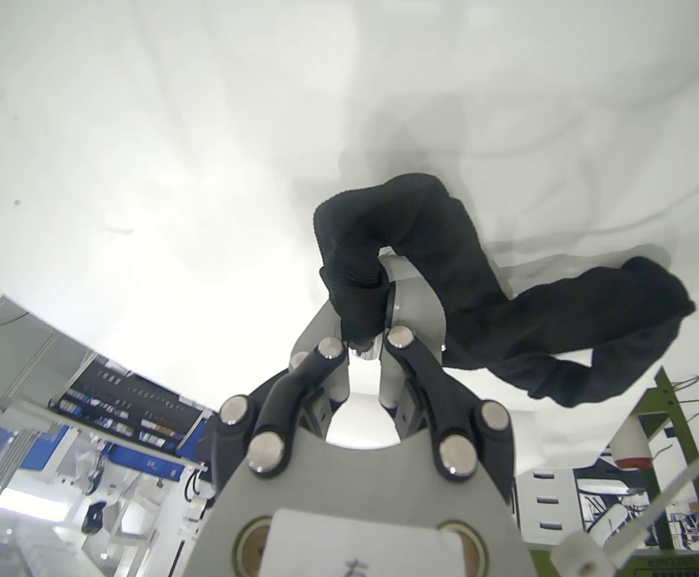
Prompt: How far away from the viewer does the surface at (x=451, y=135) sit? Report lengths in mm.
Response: around 120 mm

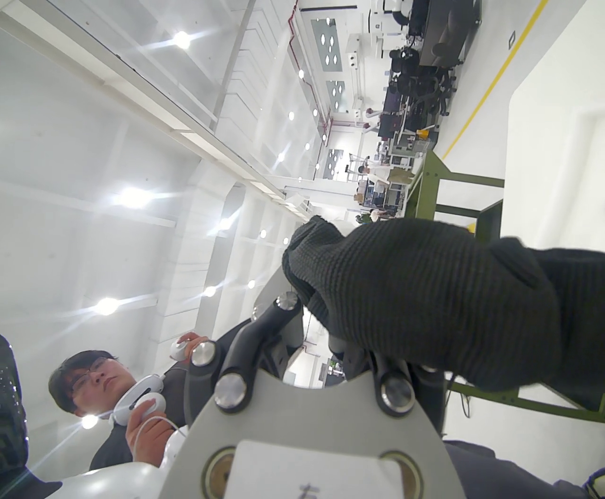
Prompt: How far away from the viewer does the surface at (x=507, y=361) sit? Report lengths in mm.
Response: around 72 mm

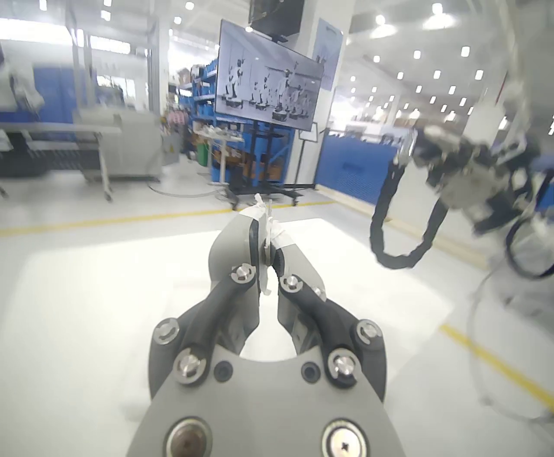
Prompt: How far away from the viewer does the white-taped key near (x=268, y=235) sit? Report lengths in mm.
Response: around 125 mm

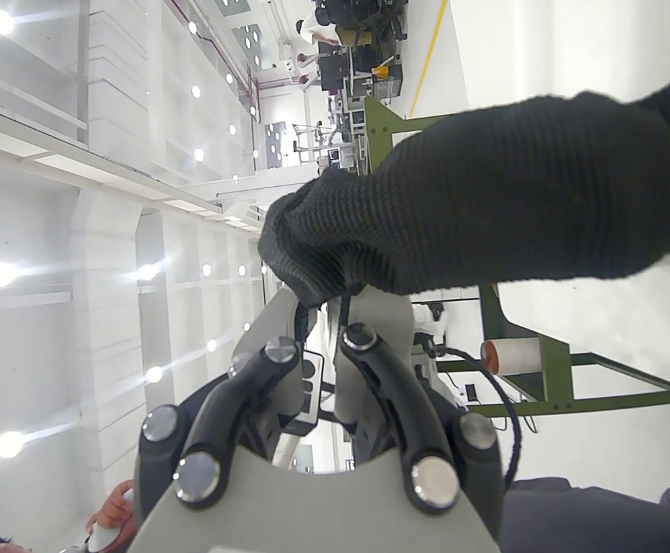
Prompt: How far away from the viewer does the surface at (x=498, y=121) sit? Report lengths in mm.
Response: around 107 mm

